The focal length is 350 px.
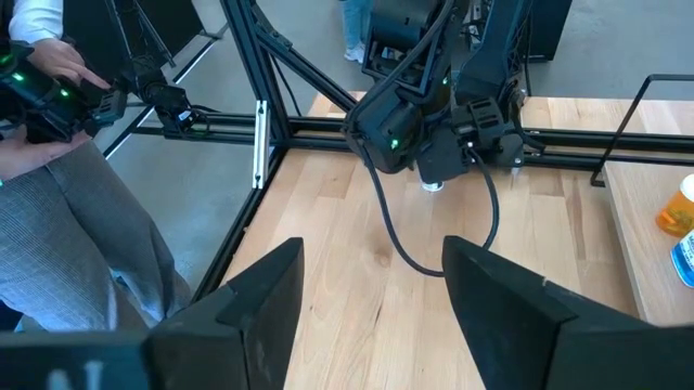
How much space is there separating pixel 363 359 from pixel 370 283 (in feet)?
0.325

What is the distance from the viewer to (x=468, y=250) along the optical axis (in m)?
0.093

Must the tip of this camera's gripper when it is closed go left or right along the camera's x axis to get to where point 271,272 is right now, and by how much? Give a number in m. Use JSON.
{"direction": "left", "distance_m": 0.027}

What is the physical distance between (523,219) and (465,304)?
0.471 m

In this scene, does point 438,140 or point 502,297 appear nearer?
point 502,297

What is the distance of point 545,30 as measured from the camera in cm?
205.1

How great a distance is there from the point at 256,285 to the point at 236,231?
1.720 feet

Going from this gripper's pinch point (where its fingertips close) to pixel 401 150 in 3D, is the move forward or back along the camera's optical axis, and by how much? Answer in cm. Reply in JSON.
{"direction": "forward", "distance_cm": 25.4}

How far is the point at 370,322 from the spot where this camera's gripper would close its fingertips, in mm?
365

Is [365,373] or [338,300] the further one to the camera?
[338,300]

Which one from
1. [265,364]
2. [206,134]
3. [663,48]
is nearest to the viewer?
[265,364]

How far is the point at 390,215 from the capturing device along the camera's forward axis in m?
0.551

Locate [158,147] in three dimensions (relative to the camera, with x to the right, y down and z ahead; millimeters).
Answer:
(-1159, -286, 2158)

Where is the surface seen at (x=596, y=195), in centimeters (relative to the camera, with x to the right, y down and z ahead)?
(37.5, 0.3, 51.6)

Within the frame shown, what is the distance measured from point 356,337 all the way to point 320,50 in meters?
2.688

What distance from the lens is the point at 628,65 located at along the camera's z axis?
2.009 meters

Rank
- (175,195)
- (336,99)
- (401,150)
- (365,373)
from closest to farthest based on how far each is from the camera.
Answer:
(401,150)
(365,373)
(336,99)
(175,195)

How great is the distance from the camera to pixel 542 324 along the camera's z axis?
64 mm

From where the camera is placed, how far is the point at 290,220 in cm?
57.1

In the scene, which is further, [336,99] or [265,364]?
[336,99]

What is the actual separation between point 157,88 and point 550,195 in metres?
0.720

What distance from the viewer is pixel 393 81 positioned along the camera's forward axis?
330mm

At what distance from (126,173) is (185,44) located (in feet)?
6.321

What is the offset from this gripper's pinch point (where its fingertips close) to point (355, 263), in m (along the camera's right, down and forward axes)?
(0.003, 0.082, 0.393)

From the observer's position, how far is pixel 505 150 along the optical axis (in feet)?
1.854

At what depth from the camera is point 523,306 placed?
6.9 centimetres

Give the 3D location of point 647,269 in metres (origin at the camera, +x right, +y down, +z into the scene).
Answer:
(0.339, 0.085, 0.388)
